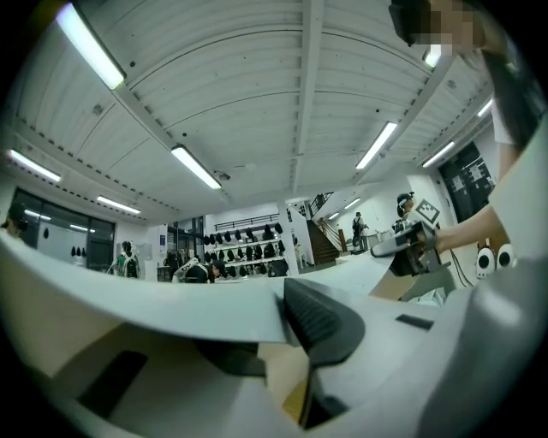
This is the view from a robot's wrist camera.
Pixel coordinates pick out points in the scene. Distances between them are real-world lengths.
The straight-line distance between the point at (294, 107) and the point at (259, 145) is 0.83 m.
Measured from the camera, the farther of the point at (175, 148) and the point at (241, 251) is the point at (241, 251).
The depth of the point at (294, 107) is 1.41 m.
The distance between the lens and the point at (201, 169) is 1.77 m.
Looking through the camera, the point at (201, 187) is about 2.89 m away.
